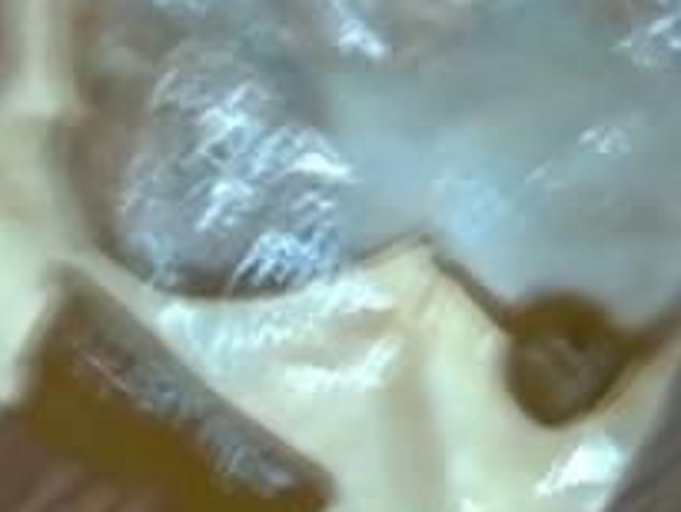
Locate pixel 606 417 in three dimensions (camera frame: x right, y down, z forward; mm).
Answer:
(48, 29, 194)

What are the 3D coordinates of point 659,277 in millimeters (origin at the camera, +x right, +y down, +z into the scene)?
(54, 4, 182)

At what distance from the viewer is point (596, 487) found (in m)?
0.202

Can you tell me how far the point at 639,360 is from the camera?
0.626 ft

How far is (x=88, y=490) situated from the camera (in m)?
0.263

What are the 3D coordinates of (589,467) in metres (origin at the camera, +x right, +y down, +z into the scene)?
(0.047, 0.040, 0.200)

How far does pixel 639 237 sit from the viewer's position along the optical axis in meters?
0.180

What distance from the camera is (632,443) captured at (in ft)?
0.648

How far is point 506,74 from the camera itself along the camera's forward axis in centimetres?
18.3

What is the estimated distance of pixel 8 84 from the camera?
0.766 feet

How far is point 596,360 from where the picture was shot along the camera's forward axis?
190 mm

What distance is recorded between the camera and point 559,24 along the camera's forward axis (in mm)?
177
